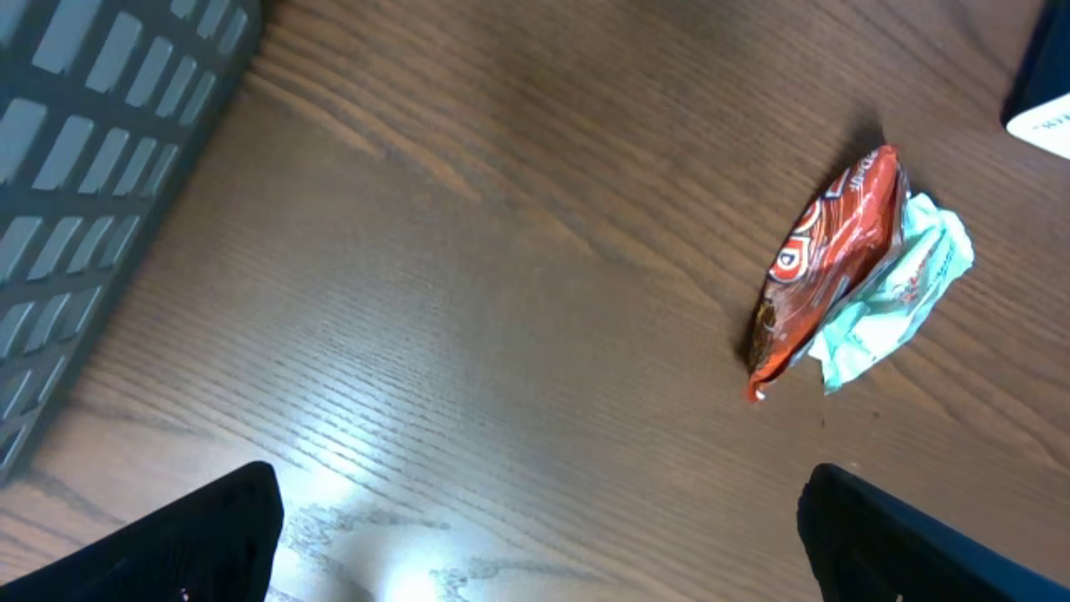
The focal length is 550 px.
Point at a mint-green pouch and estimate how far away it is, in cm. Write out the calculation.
Location: (871, 323)
Edges: (827, 392), (952, 214)
Size in the image = √((952 − 827)² + (392 − 214)²) = 218 px
Physical size ≈ 12.5 cm
Distance from the camera = focal length × physical size / size in the image = 550 × 12.5 / 218 = 31.5 cm
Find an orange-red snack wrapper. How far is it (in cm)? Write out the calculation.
Location: (845, 239)
Edges: (787, 240), (846, 297)
Size in the image = √((846 − 787)² + (297 − 240)²) = 82 px
Physical size ≈ 4.7 cm
Distance from the camera = focal length × physical size / size in the image = 550 × 4.7 / 82 = 31.5 cm
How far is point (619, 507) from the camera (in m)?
0.337
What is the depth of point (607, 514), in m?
0.337
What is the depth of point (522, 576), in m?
0.334
